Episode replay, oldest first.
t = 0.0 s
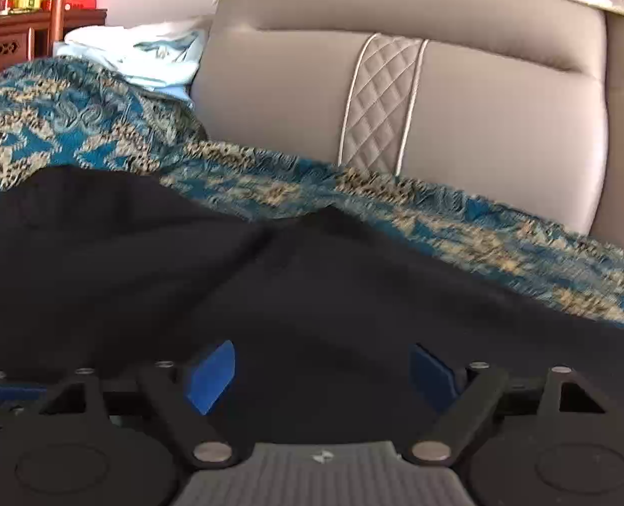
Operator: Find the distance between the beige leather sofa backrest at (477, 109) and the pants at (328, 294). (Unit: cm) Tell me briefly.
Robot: It comes to 36.7 centimeters.
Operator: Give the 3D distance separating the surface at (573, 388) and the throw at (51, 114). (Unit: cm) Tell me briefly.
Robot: Around 55.5 centimeters.
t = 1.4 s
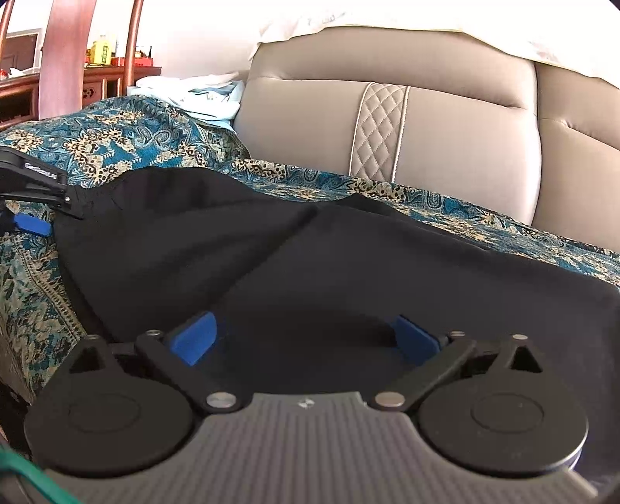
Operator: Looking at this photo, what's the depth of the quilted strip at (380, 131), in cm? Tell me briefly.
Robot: It's roughly 48.5 centimeters from the lens.
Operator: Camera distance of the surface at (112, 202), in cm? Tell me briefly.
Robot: 30.0 centimeters or so.
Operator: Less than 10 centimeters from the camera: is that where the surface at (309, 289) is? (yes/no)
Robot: no
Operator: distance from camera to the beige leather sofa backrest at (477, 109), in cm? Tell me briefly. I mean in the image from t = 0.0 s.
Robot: Its depth is about 42.6 centimeters.
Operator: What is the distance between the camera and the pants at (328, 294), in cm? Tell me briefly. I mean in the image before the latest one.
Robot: The camera is 20.2 centimeters from the pants at (328, 294).
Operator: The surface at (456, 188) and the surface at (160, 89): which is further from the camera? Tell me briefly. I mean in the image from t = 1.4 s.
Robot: The surface at (160, 89) is deeper.
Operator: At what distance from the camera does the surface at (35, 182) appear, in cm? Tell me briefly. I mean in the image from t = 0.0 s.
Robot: Somewhere near 30.4 centimeters.
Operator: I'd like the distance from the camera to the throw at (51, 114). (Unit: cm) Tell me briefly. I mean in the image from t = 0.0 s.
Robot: It's 38.2 centimeters away.
